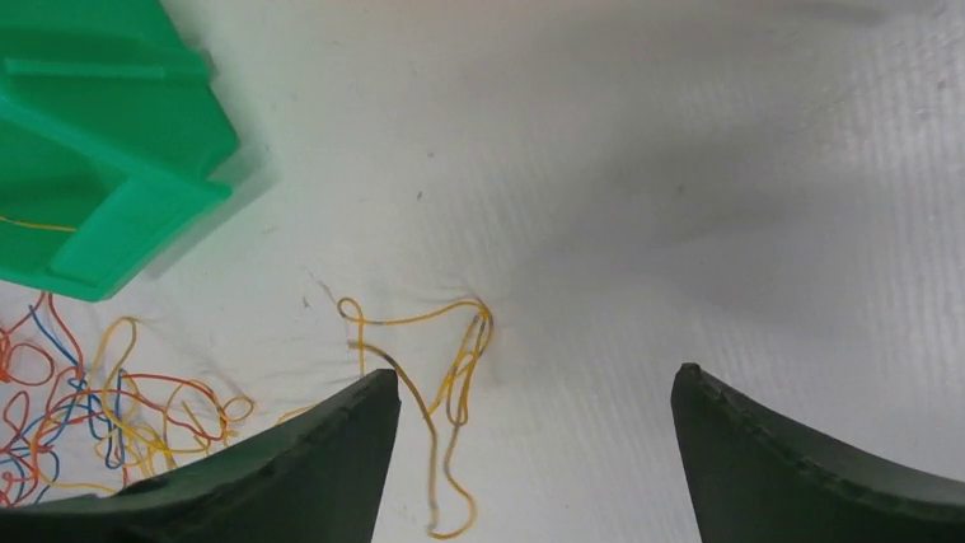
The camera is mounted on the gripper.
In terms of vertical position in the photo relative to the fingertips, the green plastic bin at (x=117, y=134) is further up.
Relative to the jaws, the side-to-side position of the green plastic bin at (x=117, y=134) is 14.2 centimetres to the left.
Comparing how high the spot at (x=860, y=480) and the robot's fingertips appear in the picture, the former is lower.
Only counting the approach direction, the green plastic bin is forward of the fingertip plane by 8.3 centimetres.
